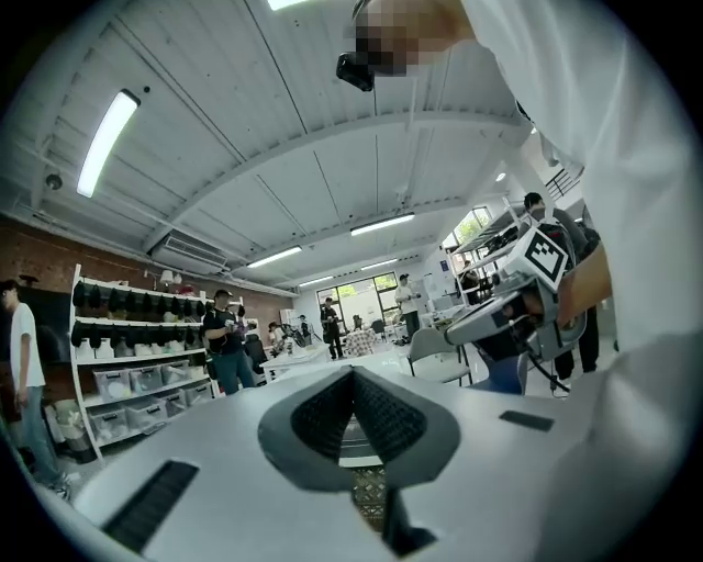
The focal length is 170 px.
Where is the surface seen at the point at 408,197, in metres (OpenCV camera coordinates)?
(1.093, -1.667, 2.908)

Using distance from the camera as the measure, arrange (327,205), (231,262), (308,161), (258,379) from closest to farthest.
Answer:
1. (308,161)
2. (327,205)
3. (258,379)
4. (231,262)

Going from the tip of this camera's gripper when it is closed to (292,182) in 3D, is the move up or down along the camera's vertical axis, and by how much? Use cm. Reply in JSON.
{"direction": "up", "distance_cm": 144.3}

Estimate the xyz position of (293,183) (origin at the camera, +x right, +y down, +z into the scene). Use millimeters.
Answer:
(-802, -1385, 2043)

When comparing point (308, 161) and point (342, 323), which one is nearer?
point (308, 161)

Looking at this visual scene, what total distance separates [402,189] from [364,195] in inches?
26.67

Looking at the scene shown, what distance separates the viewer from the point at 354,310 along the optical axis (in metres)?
4.920

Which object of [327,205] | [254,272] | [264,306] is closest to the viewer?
[327,205]

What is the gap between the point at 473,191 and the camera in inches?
107.22

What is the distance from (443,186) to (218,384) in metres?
5.561

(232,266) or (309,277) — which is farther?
(309,277)

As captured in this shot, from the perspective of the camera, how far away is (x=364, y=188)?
246.3 cm

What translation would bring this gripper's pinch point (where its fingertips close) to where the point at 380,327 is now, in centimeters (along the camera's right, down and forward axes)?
(86.3, 128.9, 472.0)

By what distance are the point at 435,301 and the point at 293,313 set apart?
3854 millimetres

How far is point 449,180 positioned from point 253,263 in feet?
13.794

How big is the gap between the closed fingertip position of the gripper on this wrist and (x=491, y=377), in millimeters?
1368

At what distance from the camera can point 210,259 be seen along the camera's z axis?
2.669 metres

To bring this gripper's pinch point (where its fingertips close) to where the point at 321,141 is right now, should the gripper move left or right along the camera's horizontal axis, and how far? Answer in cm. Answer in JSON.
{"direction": "left", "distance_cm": 31.2}

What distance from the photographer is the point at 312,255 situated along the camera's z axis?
4.371 meters

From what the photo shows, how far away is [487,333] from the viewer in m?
0.160

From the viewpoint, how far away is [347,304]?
4.938m

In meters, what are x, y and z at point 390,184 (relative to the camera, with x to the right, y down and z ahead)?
(0.648, -1.635, 2.488)

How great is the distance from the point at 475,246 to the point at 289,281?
16.440ft

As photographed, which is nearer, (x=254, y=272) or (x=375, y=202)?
(x=375, y=202)

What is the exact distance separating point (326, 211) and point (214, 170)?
1862 mm

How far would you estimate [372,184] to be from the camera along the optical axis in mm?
2429

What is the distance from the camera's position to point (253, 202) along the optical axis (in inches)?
83.79
